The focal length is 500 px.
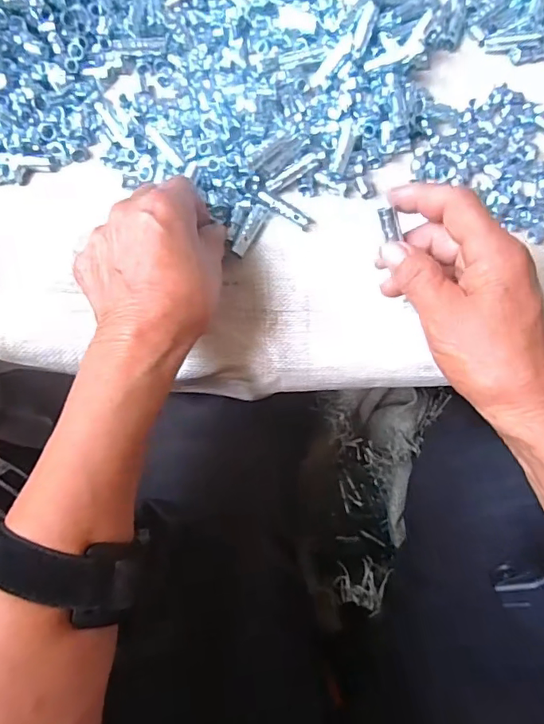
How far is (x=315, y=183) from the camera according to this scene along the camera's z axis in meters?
0.356

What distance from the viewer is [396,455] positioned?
1.590ft

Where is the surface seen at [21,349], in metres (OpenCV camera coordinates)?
(-0.167, -0.008, 0.336)

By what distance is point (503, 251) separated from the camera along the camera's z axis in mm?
244

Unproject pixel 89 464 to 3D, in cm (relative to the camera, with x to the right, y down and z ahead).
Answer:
(-8.3, 4.6, 23.0)

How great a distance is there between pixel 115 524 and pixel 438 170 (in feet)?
1.015

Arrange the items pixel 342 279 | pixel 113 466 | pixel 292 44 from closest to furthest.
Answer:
pixel 113 466 < pixel 342 279 < pixel 292 44

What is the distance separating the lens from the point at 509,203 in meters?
0.346

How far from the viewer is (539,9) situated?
384 mm

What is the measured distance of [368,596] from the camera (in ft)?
1.433

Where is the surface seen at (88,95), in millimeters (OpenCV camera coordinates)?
(-137, -199, 374)

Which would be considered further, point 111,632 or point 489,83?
point 489,83

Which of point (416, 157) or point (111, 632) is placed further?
point (416, 157)

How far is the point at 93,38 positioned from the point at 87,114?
7.2 cm

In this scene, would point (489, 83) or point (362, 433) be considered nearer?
point (489, 83)

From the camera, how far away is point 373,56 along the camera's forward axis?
0.368m

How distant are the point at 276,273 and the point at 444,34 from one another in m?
0.236

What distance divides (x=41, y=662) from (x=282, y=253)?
0.868ft

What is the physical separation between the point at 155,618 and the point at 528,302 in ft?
0.859

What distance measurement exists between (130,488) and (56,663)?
0.250ft

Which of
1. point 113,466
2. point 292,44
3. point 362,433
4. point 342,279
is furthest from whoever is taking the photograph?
point 362,433

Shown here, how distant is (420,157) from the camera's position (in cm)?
35.9

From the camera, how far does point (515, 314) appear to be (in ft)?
0.795
